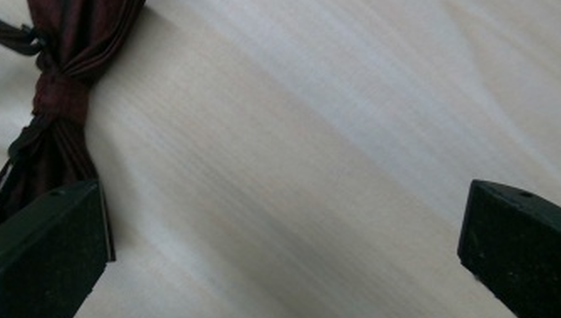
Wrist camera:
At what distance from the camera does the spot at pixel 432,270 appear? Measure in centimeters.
15.2 centimeters.
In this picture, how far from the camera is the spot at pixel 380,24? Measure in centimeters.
15.4 centimeters.
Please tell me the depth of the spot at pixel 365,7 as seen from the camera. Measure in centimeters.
15.4 centimeters.
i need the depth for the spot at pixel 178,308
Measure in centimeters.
14.2 centimeters.
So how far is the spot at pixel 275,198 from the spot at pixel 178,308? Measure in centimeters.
5.9 centimeters.
